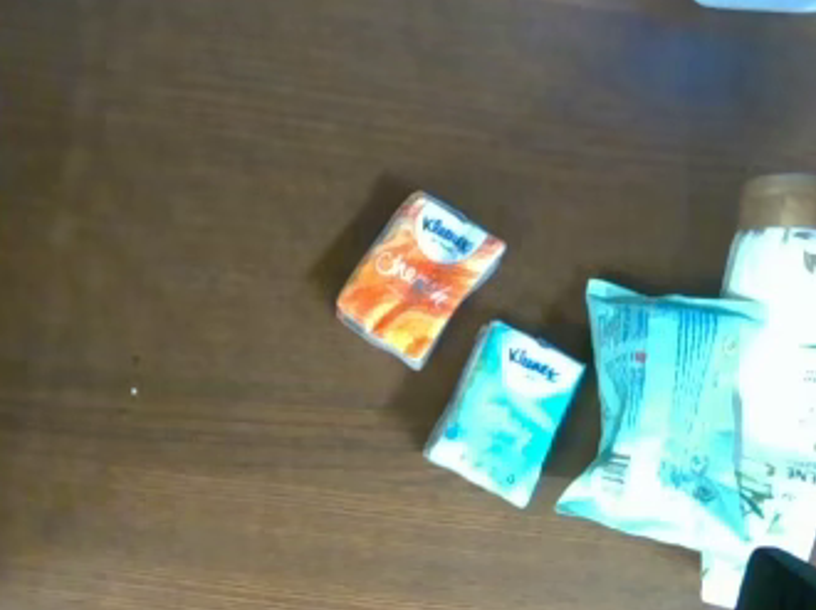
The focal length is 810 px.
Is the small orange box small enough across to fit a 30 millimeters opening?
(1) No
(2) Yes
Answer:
(1) No
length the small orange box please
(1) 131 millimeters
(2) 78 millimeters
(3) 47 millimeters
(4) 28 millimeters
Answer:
(2) 78 millimeters
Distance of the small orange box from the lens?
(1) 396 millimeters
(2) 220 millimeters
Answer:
(1) 396 millimeters
